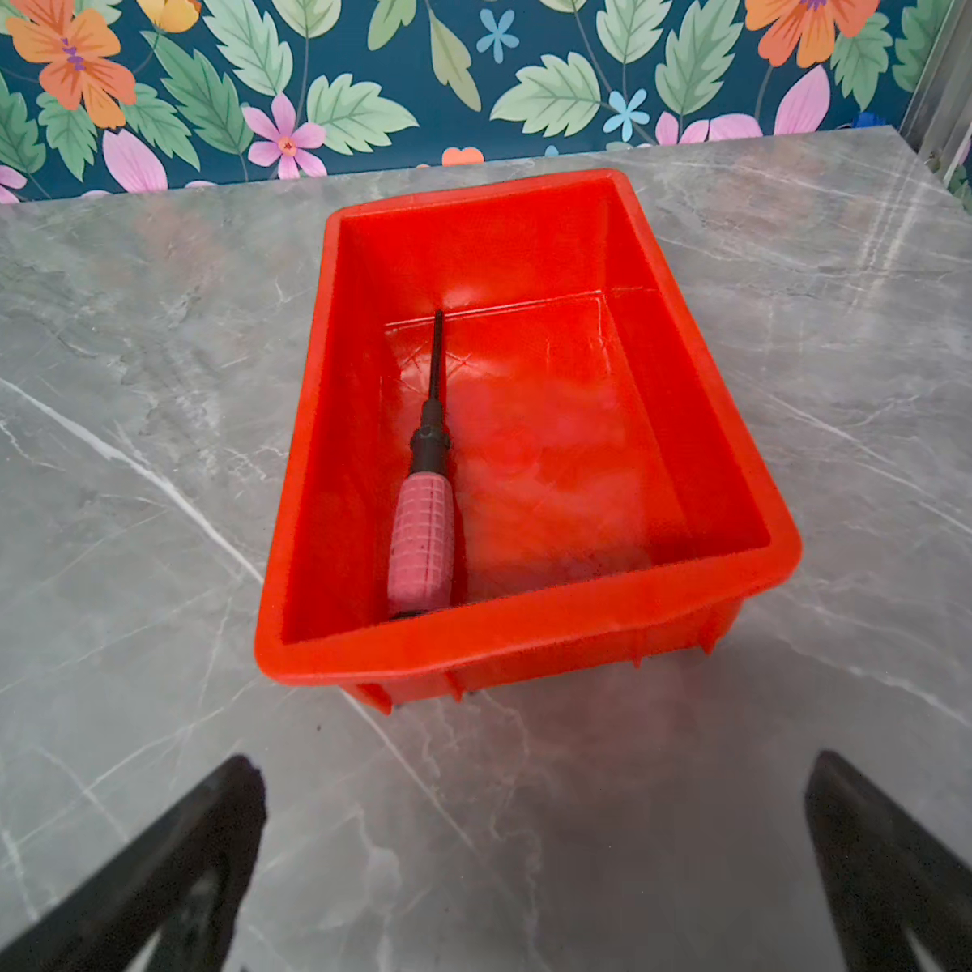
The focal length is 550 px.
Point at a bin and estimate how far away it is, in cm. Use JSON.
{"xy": [522, 650], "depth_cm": 12.6}
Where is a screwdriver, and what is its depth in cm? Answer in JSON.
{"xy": [425, 471], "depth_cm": 20.0}
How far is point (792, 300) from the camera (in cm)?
27.8
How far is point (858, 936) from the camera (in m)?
0.078
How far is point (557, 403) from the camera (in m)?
0.245
